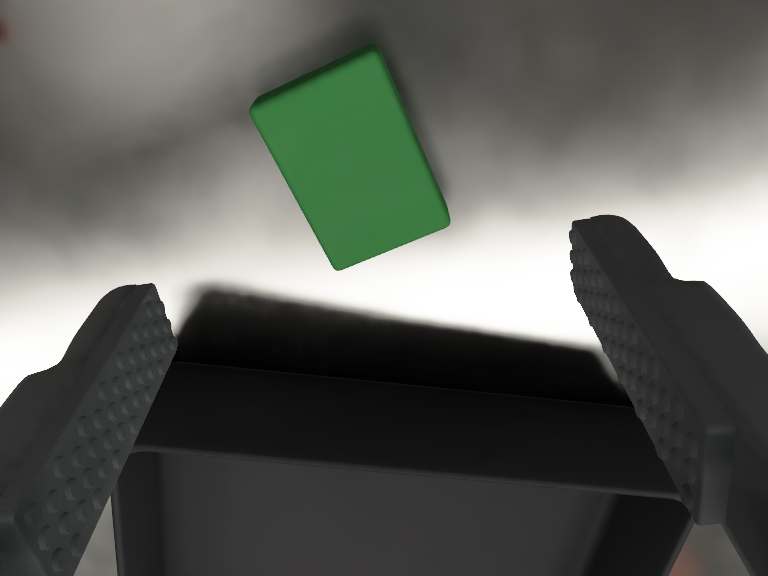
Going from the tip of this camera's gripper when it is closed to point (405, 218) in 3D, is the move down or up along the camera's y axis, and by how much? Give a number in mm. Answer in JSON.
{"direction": "up", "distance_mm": 19}

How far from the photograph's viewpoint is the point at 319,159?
0.610ft

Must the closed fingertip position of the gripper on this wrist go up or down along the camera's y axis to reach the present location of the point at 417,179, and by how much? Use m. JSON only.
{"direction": "up", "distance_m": 0.030}

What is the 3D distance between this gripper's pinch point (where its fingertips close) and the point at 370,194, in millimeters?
62

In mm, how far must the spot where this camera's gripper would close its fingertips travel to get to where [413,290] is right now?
88

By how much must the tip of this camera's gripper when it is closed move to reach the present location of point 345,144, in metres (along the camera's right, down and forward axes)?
(-0.007, -0.038, 0.049)

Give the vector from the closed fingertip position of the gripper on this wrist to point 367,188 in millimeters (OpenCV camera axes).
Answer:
(-1, -27, 55)

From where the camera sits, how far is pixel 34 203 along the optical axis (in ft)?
0.677

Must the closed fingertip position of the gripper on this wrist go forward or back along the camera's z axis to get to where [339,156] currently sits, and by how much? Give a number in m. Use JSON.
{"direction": "forward", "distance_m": 0.051}

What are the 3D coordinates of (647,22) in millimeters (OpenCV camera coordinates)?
(71, -71, 183)

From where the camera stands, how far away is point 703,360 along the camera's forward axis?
3.35 inches

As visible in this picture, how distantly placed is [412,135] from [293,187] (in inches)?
1.42

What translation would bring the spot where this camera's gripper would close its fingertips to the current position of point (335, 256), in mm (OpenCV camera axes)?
(-11, -9, 65)

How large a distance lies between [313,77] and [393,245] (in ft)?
0.171

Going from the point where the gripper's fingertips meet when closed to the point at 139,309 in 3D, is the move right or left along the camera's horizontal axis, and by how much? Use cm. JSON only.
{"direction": "left", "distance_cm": 4.1}

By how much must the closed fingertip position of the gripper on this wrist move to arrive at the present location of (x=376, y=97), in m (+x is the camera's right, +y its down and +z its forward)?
(0.002, -0.049, 0.043)

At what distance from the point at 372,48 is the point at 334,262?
6.1 cm

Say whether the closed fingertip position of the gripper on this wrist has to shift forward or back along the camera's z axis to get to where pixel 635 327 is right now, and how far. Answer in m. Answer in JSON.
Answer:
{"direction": "back", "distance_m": 0.038}

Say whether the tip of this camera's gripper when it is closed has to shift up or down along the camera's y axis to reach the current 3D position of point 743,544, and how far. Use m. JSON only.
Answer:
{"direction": "down", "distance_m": 0.030}

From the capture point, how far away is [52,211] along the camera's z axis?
0.208m
